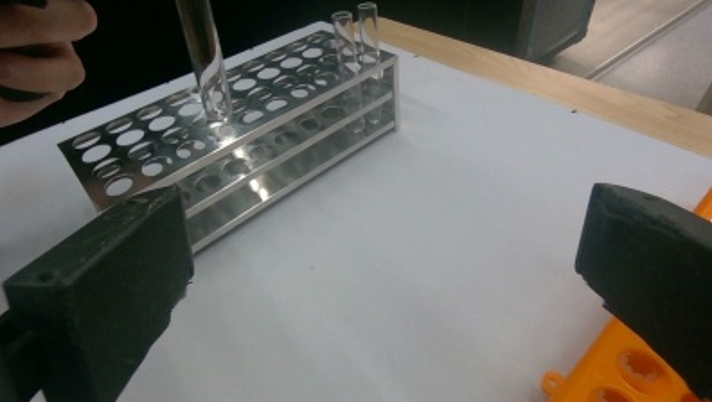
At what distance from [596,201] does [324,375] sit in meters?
0.178

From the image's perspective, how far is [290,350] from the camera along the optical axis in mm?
225

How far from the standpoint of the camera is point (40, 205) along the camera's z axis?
34.4cm

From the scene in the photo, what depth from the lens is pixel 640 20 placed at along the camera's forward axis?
2.100 meters

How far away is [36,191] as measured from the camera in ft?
1.180

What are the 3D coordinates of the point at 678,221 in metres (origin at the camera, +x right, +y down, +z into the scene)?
(0.055, 0.004, 0.066)

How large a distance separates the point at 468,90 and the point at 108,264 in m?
0.404

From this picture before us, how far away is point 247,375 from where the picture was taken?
218 millimetres

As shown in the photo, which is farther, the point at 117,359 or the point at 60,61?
the point at 60,61

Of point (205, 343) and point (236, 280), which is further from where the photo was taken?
point (236, 280)

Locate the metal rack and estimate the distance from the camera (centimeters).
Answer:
(245, 121), 27.4 centimeters

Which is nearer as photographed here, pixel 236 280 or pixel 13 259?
pixel 236 280

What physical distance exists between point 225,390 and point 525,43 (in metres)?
1.605

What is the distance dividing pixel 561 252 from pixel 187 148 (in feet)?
0.836

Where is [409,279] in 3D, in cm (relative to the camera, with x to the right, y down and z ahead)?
(3.4, 5.0, 25.2)

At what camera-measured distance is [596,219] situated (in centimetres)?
7.8

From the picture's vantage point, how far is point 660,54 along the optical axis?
1.810 m

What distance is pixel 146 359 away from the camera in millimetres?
230
